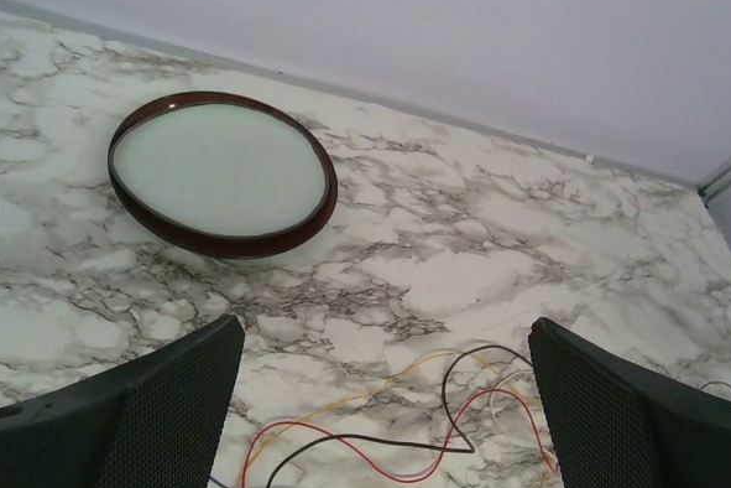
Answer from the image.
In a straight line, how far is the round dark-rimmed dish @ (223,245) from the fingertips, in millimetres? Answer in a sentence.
From the end effector fingertips to the round dark-rimmed dish it is 287 millimetres.

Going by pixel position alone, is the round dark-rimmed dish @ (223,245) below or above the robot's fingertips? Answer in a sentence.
In the image, the round dark-rimmed dish @ (223,245) is above the robot's fingertips.

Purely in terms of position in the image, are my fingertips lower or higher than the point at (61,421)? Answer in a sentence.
The fingertips are higher in the image.

